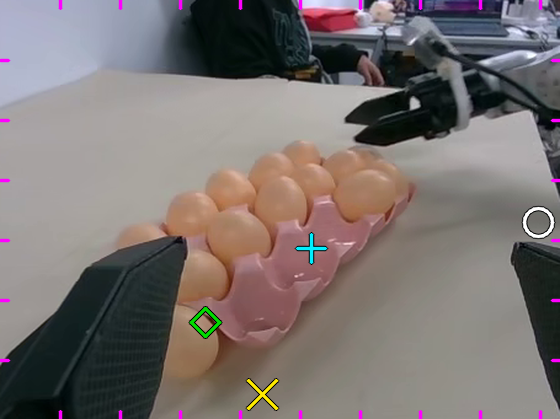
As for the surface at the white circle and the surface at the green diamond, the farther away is the surface at the white circle.
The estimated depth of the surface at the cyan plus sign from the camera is 12 in.
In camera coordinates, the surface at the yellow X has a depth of 10 in.
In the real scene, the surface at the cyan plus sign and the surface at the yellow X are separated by 4 in, point to point.
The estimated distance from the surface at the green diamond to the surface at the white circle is 12 in.
